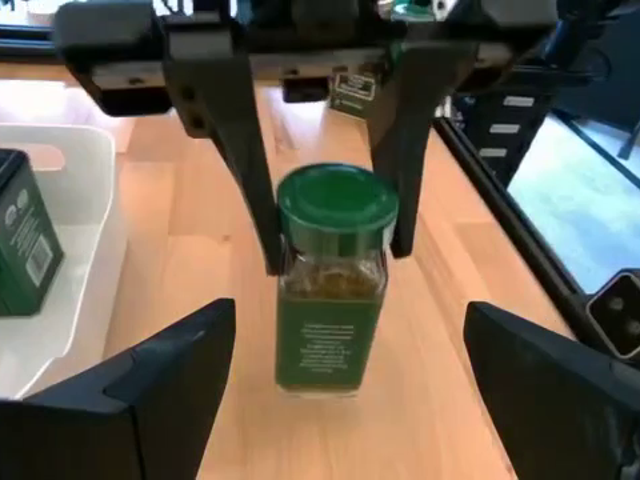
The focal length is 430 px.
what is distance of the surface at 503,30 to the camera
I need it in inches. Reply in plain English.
Its depth is about 6.2 inches.
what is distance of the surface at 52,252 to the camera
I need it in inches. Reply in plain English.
Its depth is about 10.7 inches.
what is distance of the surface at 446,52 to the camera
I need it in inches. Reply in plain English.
Its depth is about 6.1 inches.
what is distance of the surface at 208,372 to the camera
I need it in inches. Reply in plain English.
Its depth is about 3.5 inches.
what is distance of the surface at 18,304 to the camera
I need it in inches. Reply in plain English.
Its depth is about 9.5 inches.
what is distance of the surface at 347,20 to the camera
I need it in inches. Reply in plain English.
Its depth is about 6.2 inches.
